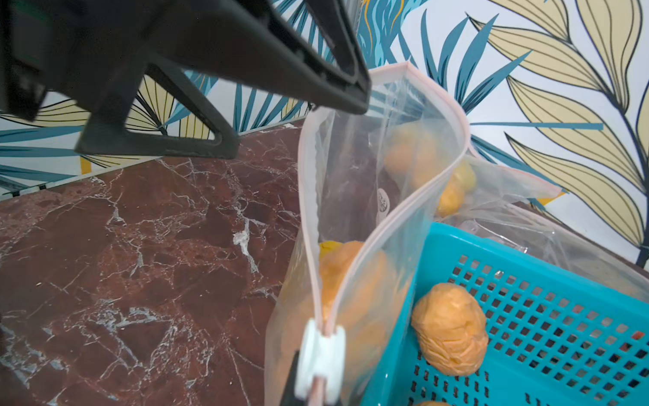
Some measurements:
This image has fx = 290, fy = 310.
Query: The white slider at x=322, y=354 is how far from the camera?
A: 8.1 centimeters B: 11.7 centimeters
Result: A
Query: what depth is point x=182, y=191 at
A: 77.5 centimeters B: 142.0 centimeters C: 42.3 centimeters D: 260.2 centimeters
Result: C
Query: which is nearer, point x=225, y=329 or point x=147, y=180
A: point x=147, y=180 B: point x=225, y=329
Result: B
Query: What distance is point x=566, y=296 from the camera at?
A: 26.6 centimeters B: 14.3 centimeters C: 49.6 centimeters
Result: A
Query: Is the separation between point x=127, y=330 and the camera under 40 centimeters?
A: No B: Yes
Result: B
Query: Estimate how far from the lens point x=445, y=385 is.
A: 28.6 centimeters B: 53.7 centimeters C: 101.0 centimeters D: 189.9 centimeters
Result: A
Query: So is point x=636, y=173 further from the camera than 83 centimeters, would you say?
A: No B: Yes
Result: A
